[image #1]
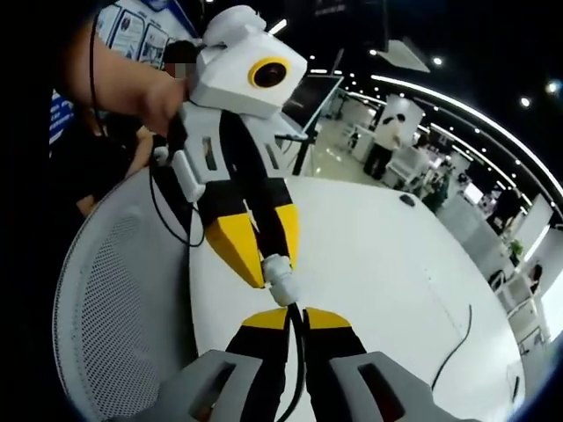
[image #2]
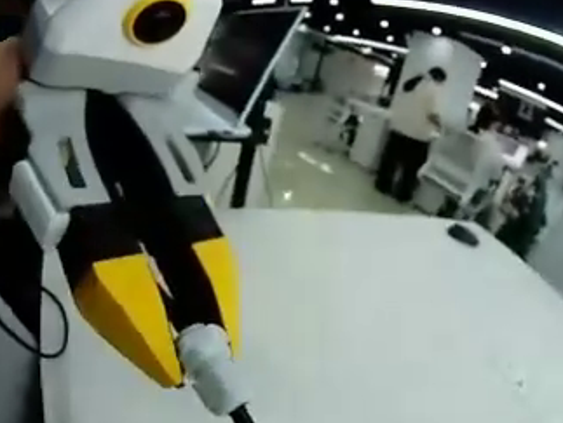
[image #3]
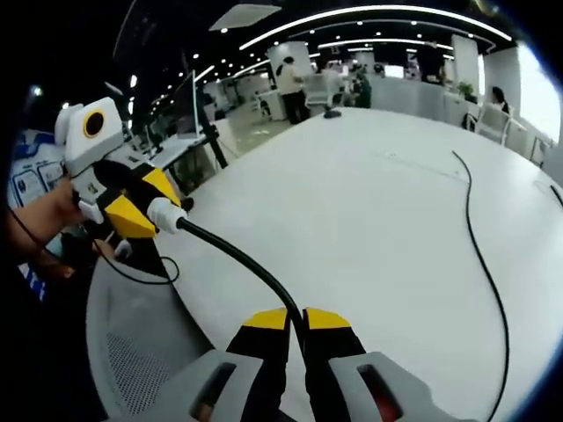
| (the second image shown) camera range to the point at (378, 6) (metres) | 5.041 |
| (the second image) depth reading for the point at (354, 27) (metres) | 5.495 |
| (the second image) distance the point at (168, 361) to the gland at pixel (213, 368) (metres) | 0.015 |
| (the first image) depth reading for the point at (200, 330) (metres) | 0.208 |
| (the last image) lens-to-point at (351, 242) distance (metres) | 0.288 |
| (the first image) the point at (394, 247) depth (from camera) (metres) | 0.496 |
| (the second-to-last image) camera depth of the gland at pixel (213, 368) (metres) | 0.108 |
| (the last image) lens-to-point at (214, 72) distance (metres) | 3.971 |
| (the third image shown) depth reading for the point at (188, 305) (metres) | 0.264 |
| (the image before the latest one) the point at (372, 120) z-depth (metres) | 4.099 |
